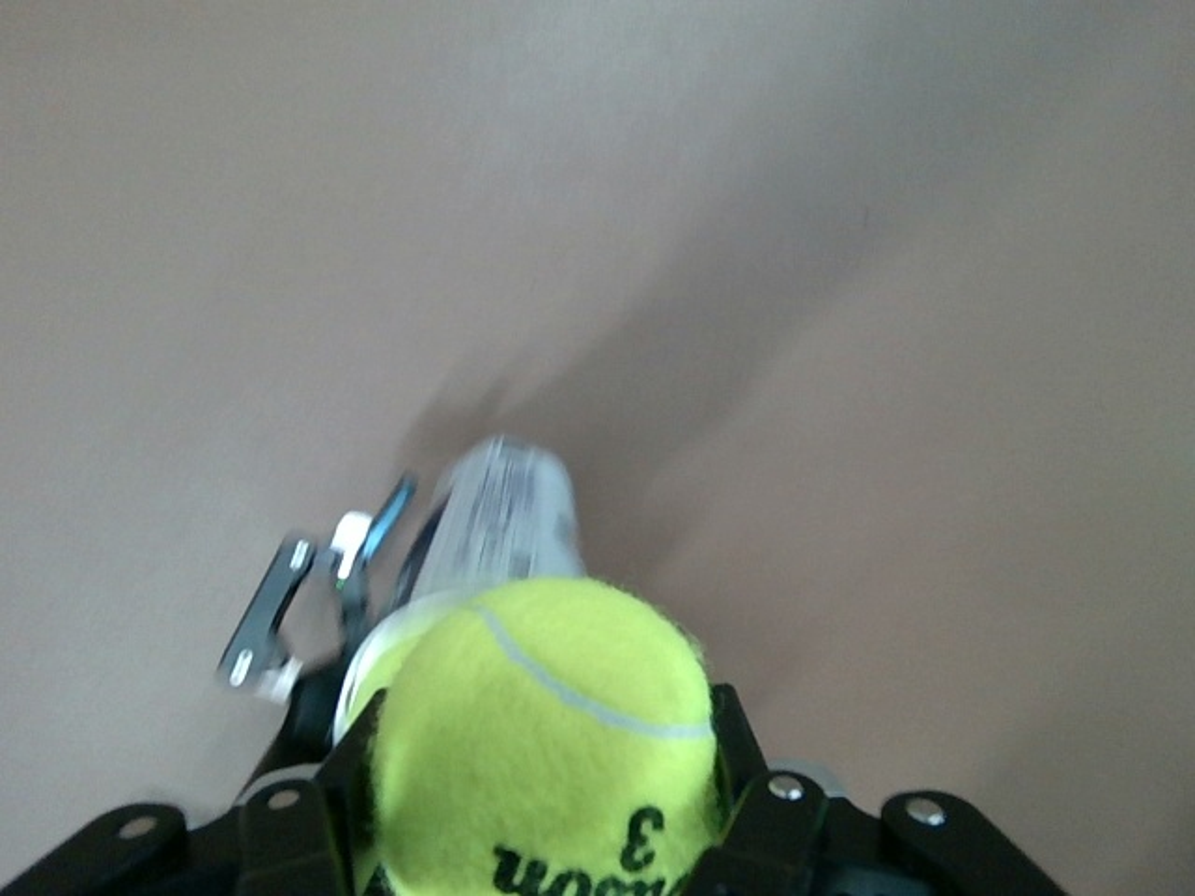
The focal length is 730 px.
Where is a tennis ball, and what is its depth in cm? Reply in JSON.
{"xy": [546, 747], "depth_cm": 11.4}
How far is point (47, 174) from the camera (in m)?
0.344
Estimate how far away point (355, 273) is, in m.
0.368
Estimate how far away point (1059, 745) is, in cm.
48.1
